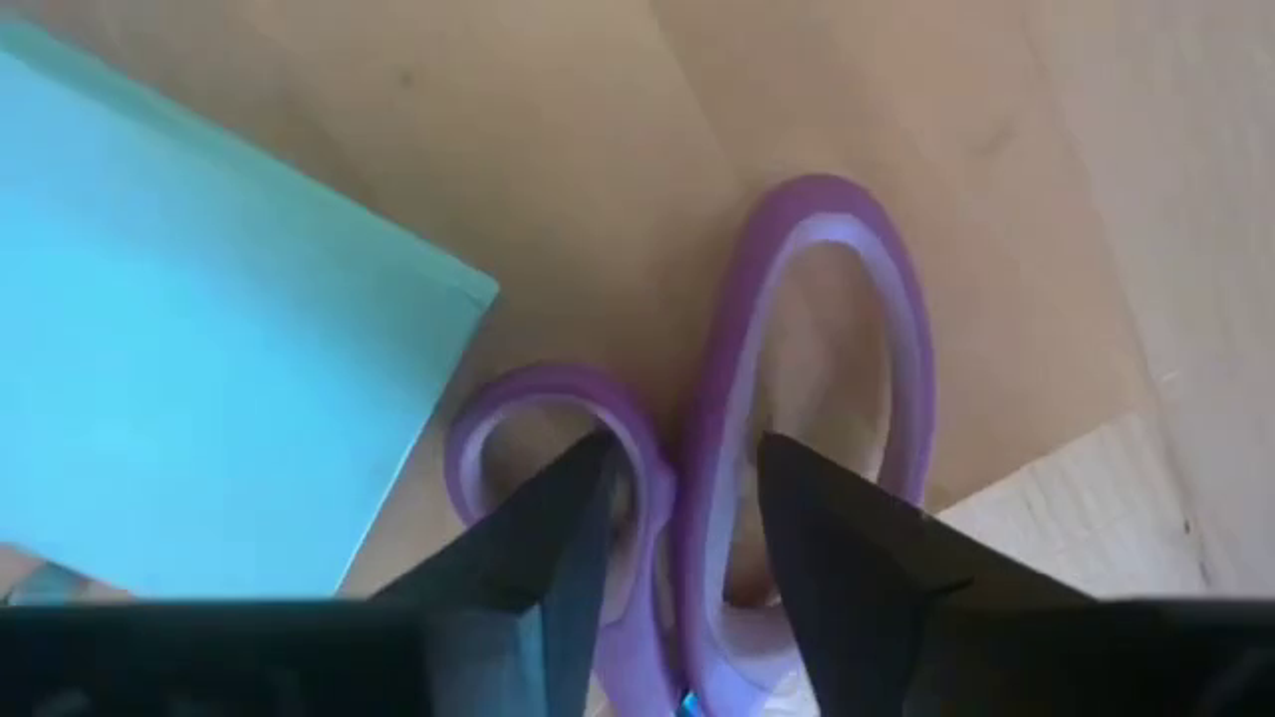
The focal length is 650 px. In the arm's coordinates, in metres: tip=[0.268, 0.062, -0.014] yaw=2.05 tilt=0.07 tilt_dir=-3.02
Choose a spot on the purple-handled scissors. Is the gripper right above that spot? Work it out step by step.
Purple-handled scissors: at (799, 299)
Spot straight below the gripper: (698, 464)
Gap right in the picture ≈ 0.015 m
Gap up in the picture ≈ 0.028 m
Picture right, in the arm's axes = (cos(yaw), sin(yaw)) = (cos(2.05), sin(2.05)) = (-0.461, 0.887)
Picture up, in the arm's axes = (-sin(yaw), cos(yaw)) = (-0.887, -0.461)
Move = gap right * picture right + gap up * picture up = 0.015 * (-0.461, 0.887) + 0.028 * (-0.887, -0.461) = (-0.032, 0.000) m
New position = tip + move = (0.268, 0.062) + (-0.032, 0.000) = (0.236, 0.062) m
Distance to move = sqrt((-0.032)^2 + 0.000^2) = 0.032 m
Lined up (within 0.02 m)? 0.032 >= 0.02, so no
